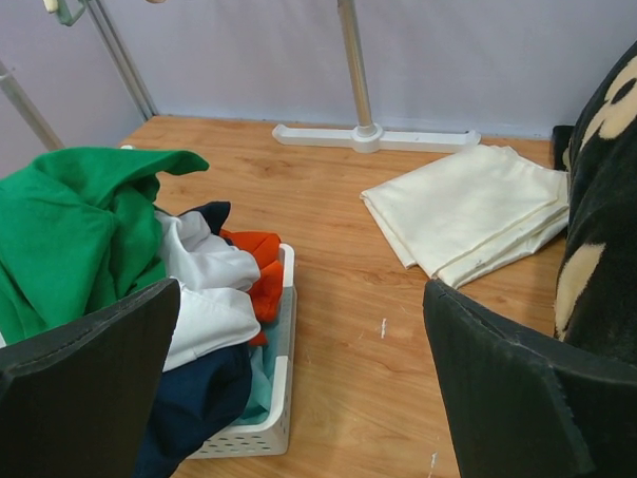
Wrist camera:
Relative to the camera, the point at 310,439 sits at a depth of 390 millimeters.
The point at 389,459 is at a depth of 364 millimeters.
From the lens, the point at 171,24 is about 835 millimeters away.
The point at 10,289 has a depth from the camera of 279 millimeters.
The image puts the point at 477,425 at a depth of 101 millimeters.
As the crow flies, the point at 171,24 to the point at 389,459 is 873 millimeters.
